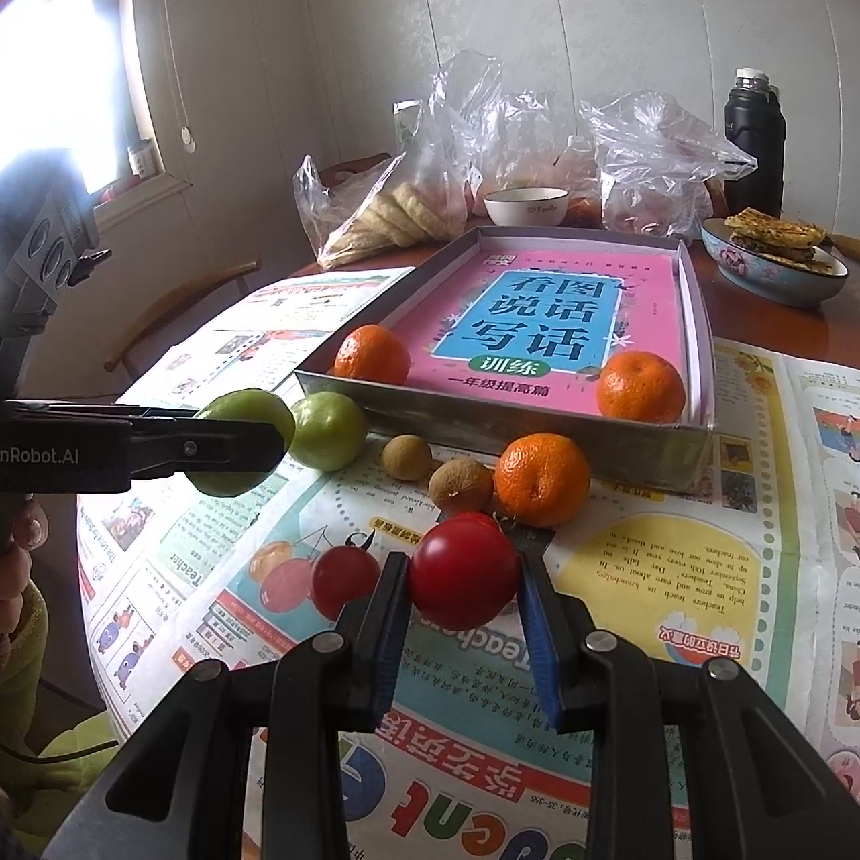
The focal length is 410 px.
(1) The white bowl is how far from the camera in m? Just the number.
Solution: 0.44
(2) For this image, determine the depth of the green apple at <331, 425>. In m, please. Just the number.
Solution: 0.19
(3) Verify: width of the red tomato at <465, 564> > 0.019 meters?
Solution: yes
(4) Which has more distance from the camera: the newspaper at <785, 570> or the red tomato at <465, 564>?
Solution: newspaper
